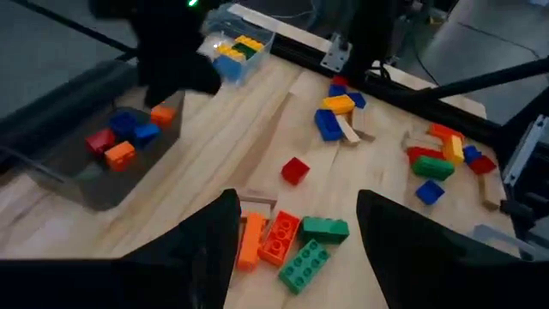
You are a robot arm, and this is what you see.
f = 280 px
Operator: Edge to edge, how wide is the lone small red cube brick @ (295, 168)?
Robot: approximately 1.4 in
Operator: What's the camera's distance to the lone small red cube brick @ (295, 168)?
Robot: approximately 17.0 in
